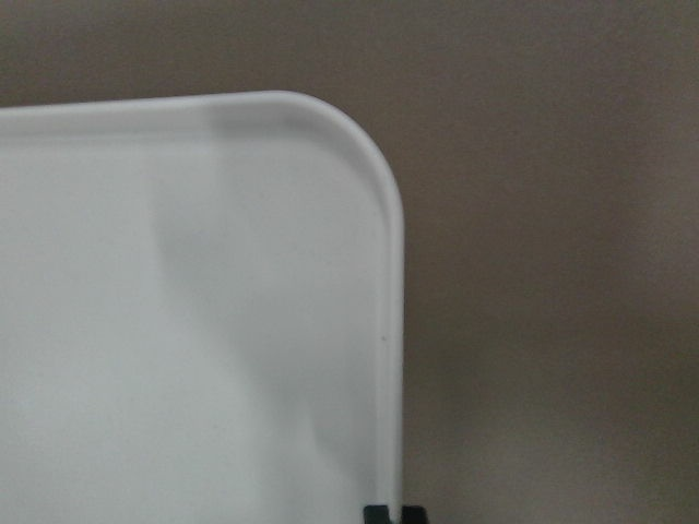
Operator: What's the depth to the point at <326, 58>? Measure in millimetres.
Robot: 211
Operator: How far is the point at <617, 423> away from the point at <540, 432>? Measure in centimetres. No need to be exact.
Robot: 3
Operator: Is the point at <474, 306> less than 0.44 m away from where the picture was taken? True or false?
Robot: true
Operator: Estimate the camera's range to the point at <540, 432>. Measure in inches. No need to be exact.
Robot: 9
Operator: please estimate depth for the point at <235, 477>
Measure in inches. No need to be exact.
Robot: 8
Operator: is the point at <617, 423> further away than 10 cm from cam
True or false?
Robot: true
